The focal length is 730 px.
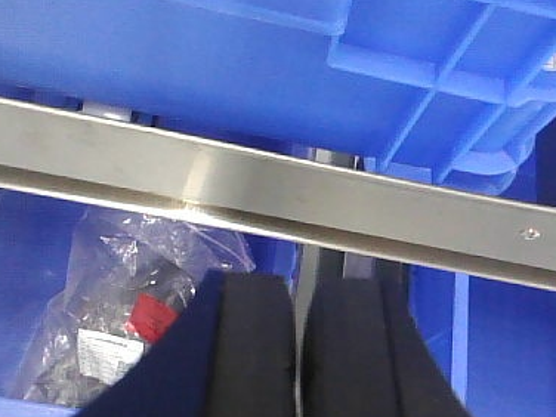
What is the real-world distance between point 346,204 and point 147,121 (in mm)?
106

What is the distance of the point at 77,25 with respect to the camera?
278 mm

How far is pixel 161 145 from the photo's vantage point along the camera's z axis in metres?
0.321

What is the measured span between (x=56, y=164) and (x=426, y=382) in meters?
0.269

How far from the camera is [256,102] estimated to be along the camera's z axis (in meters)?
0.318

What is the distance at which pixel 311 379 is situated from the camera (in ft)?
0.309

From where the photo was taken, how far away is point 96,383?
2.525ft

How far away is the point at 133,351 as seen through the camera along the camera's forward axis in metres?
0.779

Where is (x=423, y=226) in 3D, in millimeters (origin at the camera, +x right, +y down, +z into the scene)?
(64, 8, 323)

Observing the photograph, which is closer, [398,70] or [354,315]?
[354,315]

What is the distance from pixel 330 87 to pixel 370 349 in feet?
0.683

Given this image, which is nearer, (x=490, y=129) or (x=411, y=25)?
(x=411, y=25)

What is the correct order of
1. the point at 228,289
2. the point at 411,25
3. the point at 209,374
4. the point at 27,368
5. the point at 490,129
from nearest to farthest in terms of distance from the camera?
the point at 209,374 → the point at 228,289 → the point at 411,25 → the point at 490,129 → the point at 27,368

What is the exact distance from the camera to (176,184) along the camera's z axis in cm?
33.3

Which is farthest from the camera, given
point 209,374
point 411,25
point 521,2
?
point 411,25

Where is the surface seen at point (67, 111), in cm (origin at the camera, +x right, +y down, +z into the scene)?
(-9.2, -4.2, 31.8)

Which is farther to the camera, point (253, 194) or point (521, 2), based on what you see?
point (253, 194)

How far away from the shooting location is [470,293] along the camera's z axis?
3.043ft

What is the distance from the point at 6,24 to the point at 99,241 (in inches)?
21.98

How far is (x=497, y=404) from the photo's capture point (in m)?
0.873

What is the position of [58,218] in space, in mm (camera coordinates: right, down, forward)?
(-264, 11, 882)

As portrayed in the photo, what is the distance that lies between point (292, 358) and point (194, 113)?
251 millimetres
